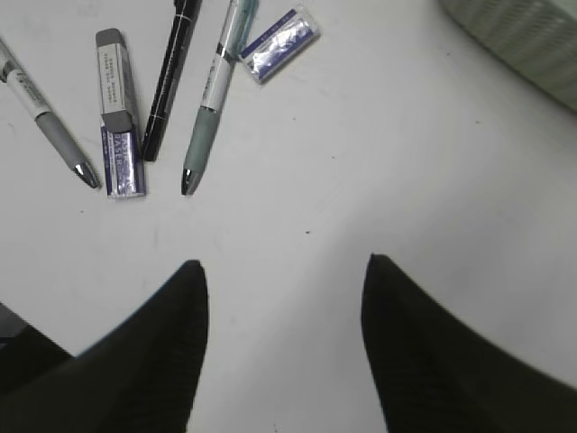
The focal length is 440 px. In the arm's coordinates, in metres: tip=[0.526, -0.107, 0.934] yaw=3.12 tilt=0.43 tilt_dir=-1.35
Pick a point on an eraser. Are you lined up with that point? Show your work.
Eraser: pixel (295, 31)
Where the gripper would land: (307, 238)
Gap right in the image ≈ -0.007 m
Gap up in the image ≈ 0.124 m
Image right, in the arm's axes = (cos(yaw), sin(yaw)) = (cos(3.12), sin(3.12)) = (-1.000, 0.022)
Image up, in the arm's axes = (-sin(yaw), cos(yaw)) = (-0.022, -1.000)
Move = gap right × image right + gap up × image up = -0.007 × (-1.000, 0.022) + 0.124 × (-0.022, -1.000) = (0.004, -0.124) m
New position = tip + move = (0.526, -0.107) + (0.004, -0.124) = (0.530, -0.231) m
Distance to move = √(0.004² + (-0.124)²) = 0.124 m
Lined up (within 0.02 m)? 0.124 ≥ 0.02, so no
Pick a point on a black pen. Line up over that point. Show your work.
Black pen: pixel (173, 74)
Where the gripper would land: (307, 238)
Gap right in the image ≈ -0.081 m
Gap up in the image ≈ 0.099 m
Image right, in the arm's axes = (cos(yaw), sin(yaw)) = (cos(3.12), sin(3.12)) = (-1.000, 0.022)
Image up, in the arm's axes = (-sin(yaw), cos(yaw)) = (-0.022, -1.000)
Move = gap right × image right + gap up × image up = -0.081 × (-1.000, 0.022) + 0.099 × (-0.022, -1.000) = (0.079, -0.101) m
New position = tip + move = (0.526, -0.107) + (0.079, -0.101) = (0.605, -0.208) m
Distance to move = √(0.079² + (-0.101)²) = 0.128 m
Already lined up (within 0.02 m)? 0.128 ≥ 0.02, so no
